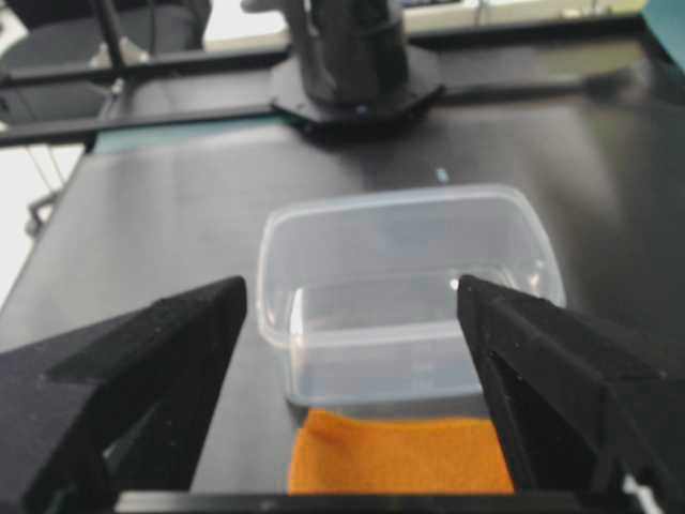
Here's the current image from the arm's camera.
- Compute the depth of pixel <551, 154> in camera coordinates. Give it in metres. Digits only.
= 0.634
- Give the depth of pixel <651, 472> relative to the camera. Give it in metres. Digits only.
= 0.077
- Estimate the real-world distance between pixel <551, 154> and pixel <400, 479>. Give it in metres. Digits only.
= 0.367
- What's the z-distance of pixel <626, 215> from the camera in metres? Digits only.
= 0.565
- How far is pixel <400, 479> from where the picture was taken in metres? Digits only.
= 0.388
- Can you tell how far pixel <322, 378> is from the camera in metres? Digits only.
= 0.431
- Please give distance of pixel <651, 472> from pixel <147, 197>. Give it in metres. Digits only.
= 0.609
- Which is further off, pixel <381, 301> or pixel <147, 197>?
= pixel <147, 197>
